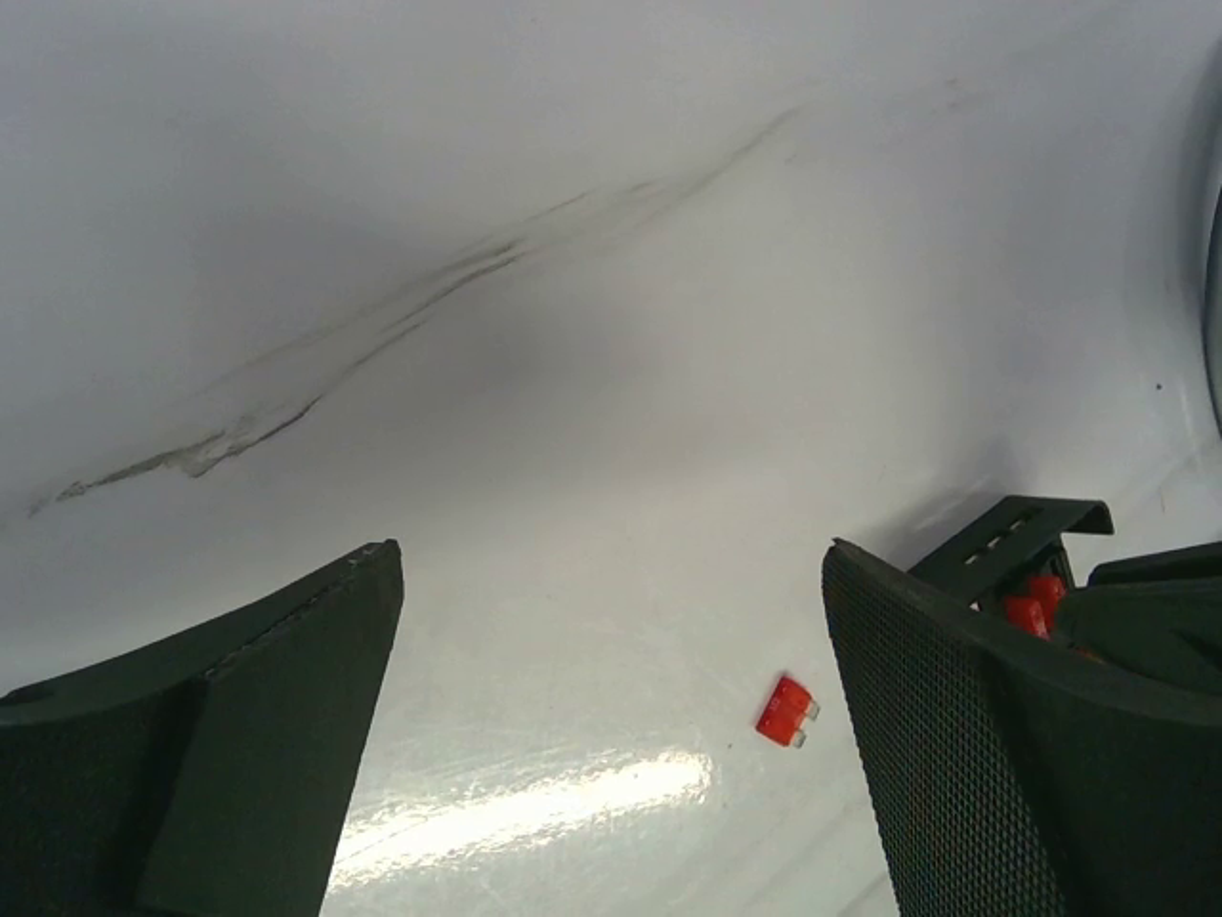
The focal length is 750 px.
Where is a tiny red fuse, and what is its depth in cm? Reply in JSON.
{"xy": [791, 705], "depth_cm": 23.3}
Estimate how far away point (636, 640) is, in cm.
21.2
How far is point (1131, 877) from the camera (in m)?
0.059
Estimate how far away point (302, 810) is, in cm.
11.0
